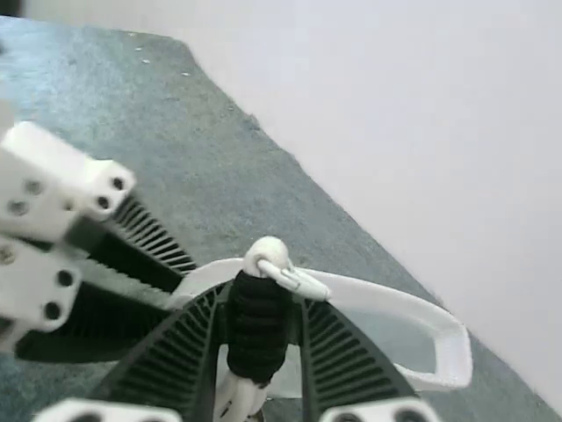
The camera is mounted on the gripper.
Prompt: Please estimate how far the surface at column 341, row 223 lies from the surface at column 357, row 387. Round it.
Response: 49 centimeters

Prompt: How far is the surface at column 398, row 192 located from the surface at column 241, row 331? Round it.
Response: 45 centimeters

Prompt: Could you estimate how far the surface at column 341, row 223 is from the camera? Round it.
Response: 57 centimeters

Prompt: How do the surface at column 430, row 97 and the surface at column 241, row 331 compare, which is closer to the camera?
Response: The surface at column 241, row 331

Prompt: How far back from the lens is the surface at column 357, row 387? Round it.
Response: 8 centimeters

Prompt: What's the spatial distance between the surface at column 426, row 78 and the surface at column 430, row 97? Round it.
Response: 2 centimeters

